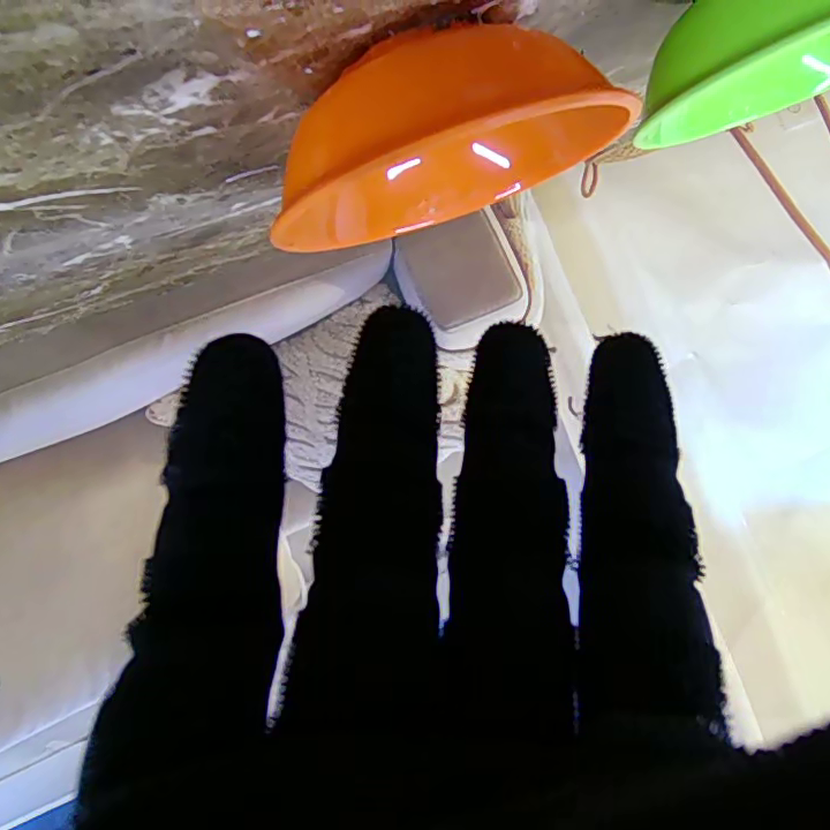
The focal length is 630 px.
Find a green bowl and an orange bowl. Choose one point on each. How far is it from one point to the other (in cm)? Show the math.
Green bowl: at (749, 55), depth ~ 22.0 cm
Orange bowl: at (473, 107), depth ~ 18.2 cm
Difference in the image plane ~ 10.4 cm
Depth difference = 22.0 - 18.2 = 3.8 cm
Distance = sqrt(difference in the image plane**2 + depth difference**2) = sqrt(10.4**2 + 3.8**2) = 11.1 cm
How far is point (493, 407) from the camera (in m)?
0.11
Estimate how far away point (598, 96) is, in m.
0.20
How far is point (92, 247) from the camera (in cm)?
32.7
